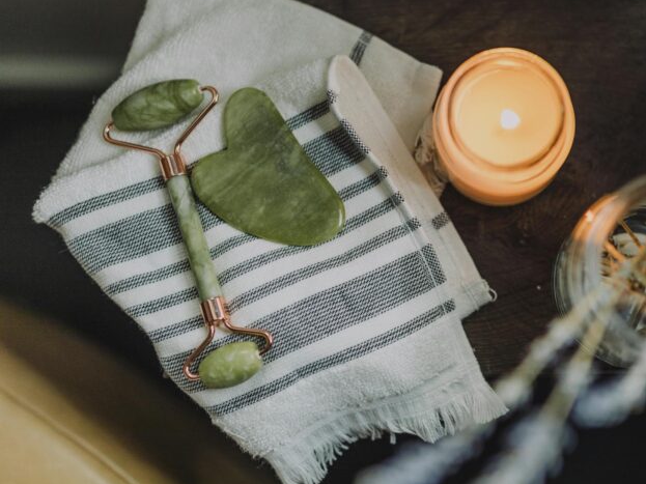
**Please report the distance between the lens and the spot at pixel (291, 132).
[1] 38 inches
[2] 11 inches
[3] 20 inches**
3

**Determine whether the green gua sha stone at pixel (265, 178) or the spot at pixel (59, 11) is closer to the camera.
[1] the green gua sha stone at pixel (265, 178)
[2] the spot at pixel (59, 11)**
1

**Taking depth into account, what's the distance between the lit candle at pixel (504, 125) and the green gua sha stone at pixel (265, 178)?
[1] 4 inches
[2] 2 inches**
1

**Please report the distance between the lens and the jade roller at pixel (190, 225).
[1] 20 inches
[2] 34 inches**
1

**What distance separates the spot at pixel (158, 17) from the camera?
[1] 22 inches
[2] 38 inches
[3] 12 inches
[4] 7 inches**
1

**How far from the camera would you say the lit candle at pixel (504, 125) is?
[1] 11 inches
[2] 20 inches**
2

